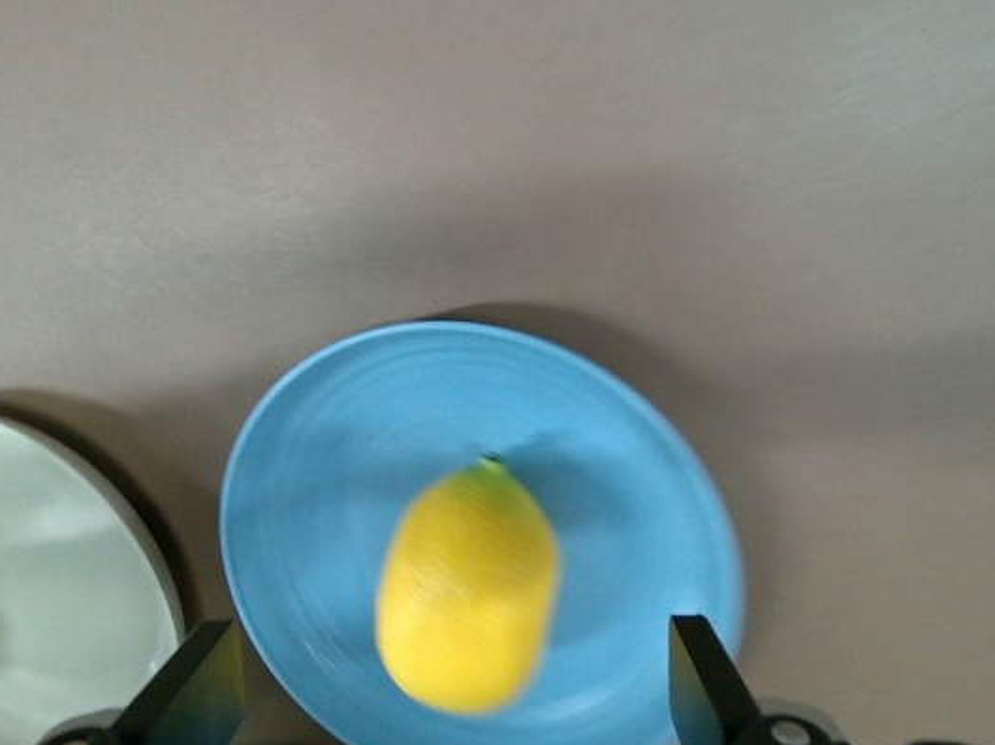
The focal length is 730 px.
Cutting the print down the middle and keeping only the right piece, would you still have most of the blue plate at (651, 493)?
yes
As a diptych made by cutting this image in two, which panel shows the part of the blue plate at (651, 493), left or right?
right
